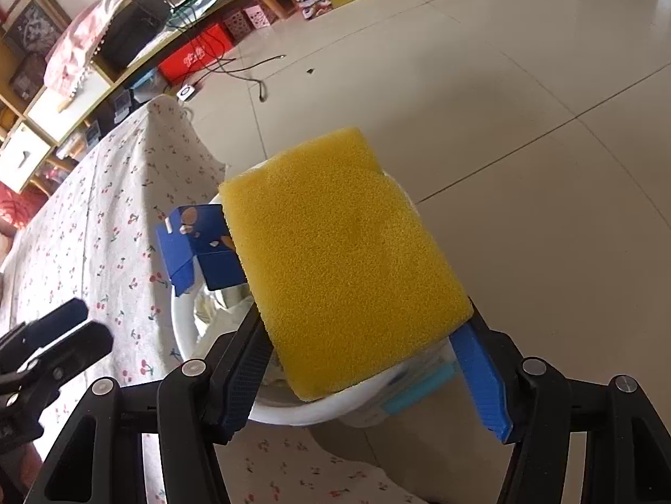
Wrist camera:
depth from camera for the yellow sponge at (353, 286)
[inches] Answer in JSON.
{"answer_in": 3.9}
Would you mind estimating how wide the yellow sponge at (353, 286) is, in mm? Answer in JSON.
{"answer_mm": 58}
